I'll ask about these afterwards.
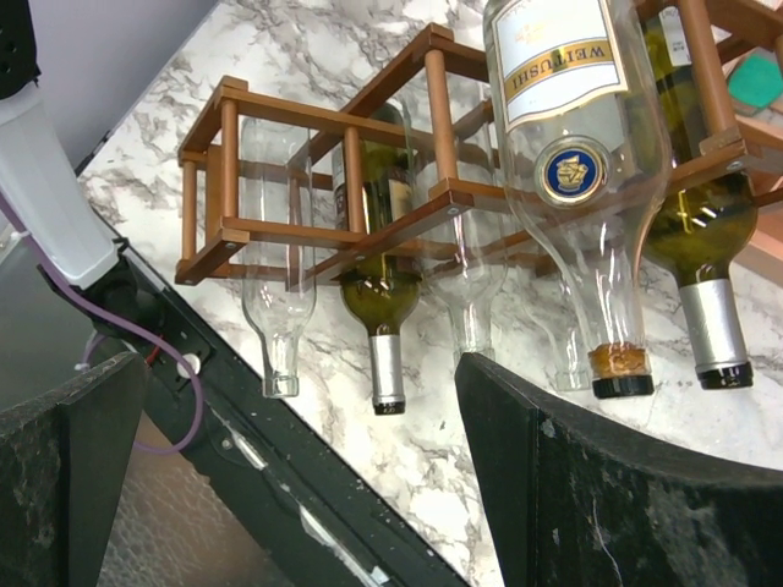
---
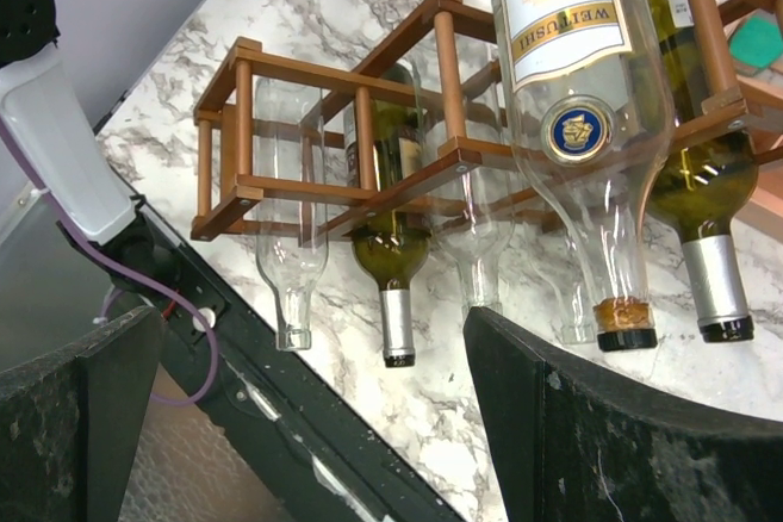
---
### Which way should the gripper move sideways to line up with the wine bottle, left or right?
right

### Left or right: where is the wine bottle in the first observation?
right

